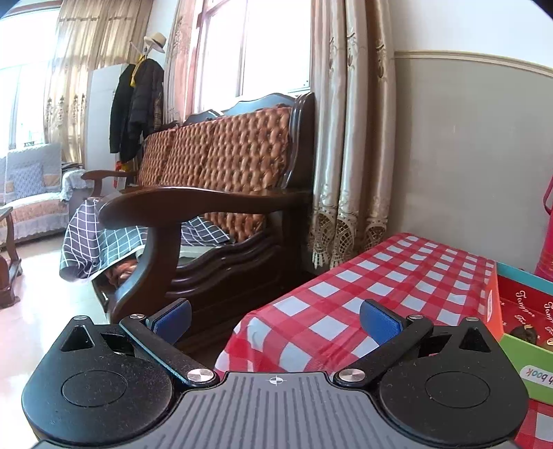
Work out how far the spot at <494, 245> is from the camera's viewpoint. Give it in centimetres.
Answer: 48.6
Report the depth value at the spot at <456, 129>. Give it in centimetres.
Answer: 51.1
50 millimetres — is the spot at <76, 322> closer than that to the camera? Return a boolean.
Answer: False
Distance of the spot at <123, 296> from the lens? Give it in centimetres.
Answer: 47.0
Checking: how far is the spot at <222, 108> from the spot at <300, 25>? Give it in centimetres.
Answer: 56.5
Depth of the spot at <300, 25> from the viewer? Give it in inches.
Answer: 34.1
